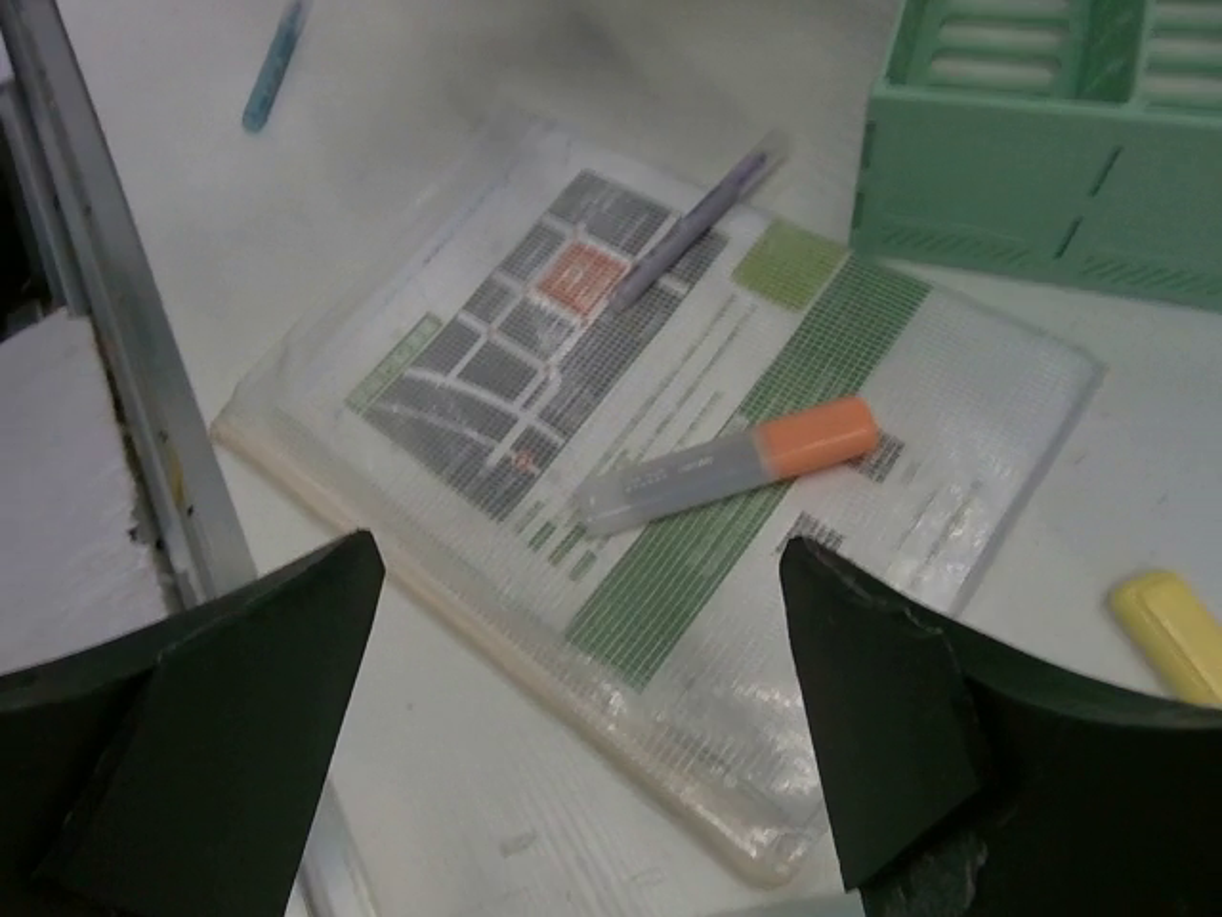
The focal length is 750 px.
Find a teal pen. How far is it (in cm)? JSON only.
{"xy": [291, 27], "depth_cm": 47.5}
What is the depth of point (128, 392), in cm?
39.9
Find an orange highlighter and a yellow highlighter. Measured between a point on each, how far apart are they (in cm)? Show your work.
Orange highlighter: pixel (799, 444), depth: about 28.4 cm
Yellow highlighter: pixel (1156, 606), depth: about 24.5 cm
Difference across the image: about 12.2 cm
Depth difference = 28.4 - 24.5 = 3.9 cm
Total distance = sqrt(difference across the image^2 + depth difference^2) = sqrt(12.2^2 + 3.9^2) = 12.8 cm
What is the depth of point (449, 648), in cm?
29.9
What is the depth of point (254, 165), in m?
0.439
